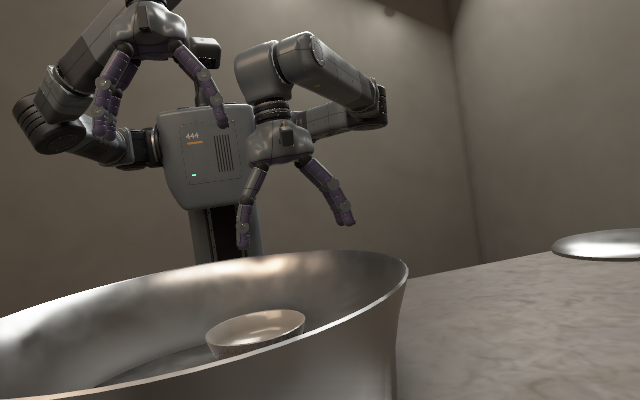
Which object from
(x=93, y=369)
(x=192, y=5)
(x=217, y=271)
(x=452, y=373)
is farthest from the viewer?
(x=192, y=5)

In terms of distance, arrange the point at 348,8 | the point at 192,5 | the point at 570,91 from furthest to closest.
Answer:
the point at 348,8, the point at 192,5, the point at 570,91

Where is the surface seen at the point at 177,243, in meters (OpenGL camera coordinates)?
(-0.912, -0.278, -2.587)

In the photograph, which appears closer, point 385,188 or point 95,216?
point 95,216

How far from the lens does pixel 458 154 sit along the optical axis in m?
2.977

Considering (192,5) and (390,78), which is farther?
(390,78)

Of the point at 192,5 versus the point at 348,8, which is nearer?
the point at 192,5

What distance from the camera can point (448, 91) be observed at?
116.82 inches

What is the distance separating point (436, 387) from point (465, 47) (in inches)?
112.30

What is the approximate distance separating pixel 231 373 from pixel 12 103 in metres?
2.889

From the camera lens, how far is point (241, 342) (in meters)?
0.604

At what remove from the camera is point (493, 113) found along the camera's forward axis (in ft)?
8.646

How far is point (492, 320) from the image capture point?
1.957ft

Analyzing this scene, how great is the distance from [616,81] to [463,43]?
1243 mm

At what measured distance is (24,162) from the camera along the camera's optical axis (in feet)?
7.952

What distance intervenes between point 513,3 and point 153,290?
2508 mm

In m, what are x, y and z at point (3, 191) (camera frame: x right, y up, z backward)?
(-1.878, 0.050, -2.400)

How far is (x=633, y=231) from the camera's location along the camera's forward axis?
909mm

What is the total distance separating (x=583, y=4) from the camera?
188.5 centimetres

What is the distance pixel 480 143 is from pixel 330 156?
1051 mm

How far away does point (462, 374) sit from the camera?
1.477 feet

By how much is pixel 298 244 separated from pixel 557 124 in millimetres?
1677

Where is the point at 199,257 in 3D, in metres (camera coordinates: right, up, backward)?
(-0.411, -0.196, -1.380)
